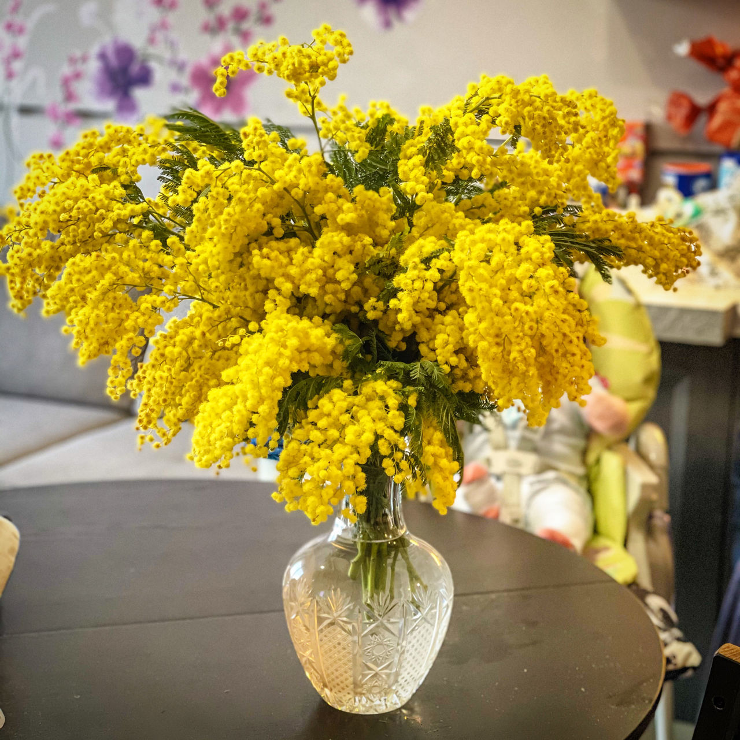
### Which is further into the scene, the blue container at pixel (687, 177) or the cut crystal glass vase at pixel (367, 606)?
blue container

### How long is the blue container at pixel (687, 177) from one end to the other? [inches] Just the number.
4.1

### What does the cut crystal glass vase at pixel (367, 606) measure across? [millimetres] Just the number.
153

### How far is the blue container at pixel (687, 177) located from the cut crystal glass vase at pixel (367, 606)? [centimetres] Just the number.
167.5

